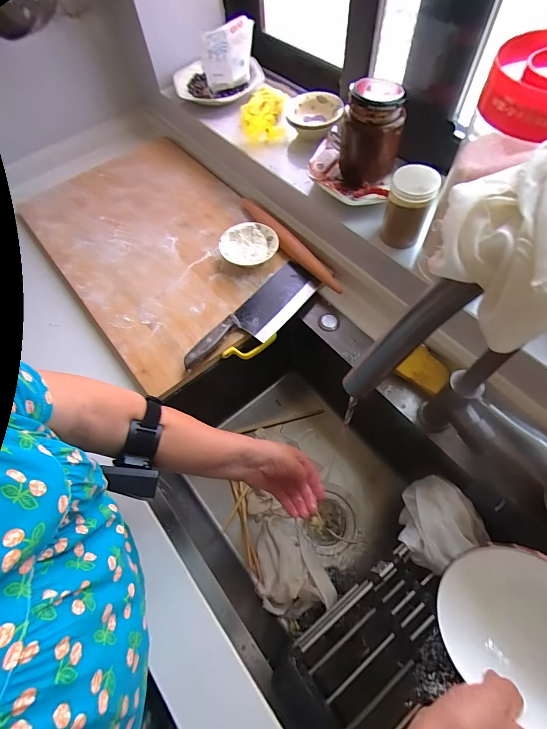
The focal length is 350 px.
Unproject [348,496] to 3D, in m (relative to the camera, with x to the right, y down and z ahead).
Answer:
(0.149, 0.262, 0.700)

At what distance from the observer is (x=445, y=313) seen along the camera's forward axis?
20.9cm

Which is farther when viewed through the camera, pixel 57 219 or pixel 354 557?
pixel 57 219

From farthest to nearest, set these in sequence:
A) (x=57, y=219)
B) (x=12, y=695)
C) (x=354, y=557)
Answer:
1. (x=57, y=219)
2. (x=354, y=557)
3. (x=12, y=695)

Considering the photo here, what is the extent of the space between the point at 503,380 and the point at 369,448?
29.8 cm

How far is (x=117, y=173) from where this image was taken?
86.9 centimetres

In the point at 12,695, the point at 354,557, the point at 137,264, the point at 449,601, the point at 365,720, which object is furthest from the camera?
the point at 137,264

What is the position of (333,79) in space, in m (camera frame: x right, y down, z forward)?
(0.127, -0.599, 0.741)

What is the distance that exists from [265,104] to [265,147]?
8.2 cm

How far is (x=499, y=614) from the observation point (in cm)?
33.7

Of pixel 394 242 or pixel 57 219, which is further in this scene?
pixel 57 219

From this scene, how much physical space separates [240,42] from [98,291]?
1.958 ft

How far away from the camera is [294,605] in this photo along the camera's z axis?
1.965 ft

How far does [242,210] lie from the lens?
0.767 meters

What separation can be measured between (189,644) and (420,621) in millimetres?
314

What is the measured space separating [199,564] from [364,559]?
318 millimetres

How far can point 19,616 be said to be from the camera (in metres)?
0.203

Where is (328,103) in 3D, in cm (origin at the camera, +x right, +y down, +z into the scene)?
(11.0, -52.7, 71.0)

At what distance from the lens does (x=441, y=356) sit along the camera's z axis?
1.879 ft

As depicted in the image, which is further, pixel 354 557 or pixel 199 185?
pixel 199 185

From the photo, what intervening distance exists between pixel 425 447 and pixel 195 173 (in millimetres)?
817

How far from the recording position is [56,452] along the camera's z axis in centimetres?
27.5

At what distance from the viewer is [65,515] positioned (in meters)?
0.253
